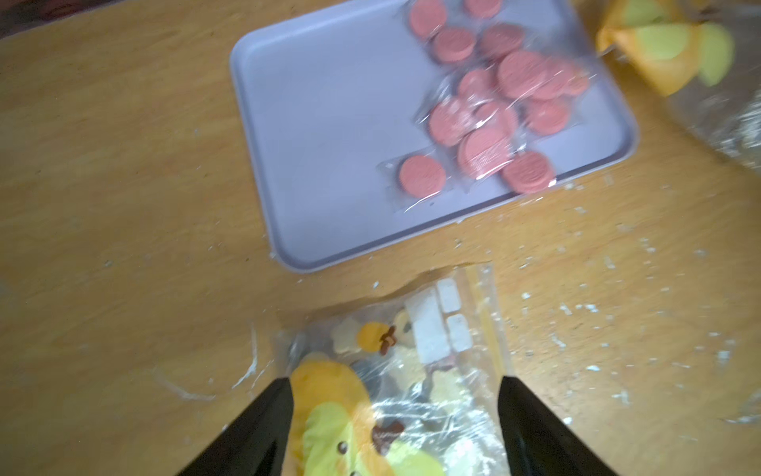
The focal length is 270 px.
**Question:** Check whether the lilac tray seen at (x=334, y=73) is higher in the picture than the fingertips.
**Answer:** yes

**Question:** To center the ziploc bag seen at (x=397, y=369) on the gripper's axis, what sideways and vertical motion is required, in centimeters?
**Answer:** right 0.6 centimeters and down 8.7 centimeters

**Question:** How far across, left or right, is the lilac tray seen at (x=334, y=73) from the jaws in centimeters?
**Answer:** left 6.2 centimeters

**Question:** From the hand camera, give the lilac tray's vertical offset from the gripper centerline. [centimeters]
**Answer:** up 11.0 centimeters

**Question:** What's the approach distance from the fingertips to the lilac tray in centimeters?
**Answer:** 28.1 centimeters

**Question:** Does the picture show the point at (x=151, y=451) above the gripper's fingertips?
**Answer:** no

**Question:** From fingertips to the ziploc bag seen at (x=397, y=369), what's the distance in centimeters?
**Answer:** 11.8 centimeters

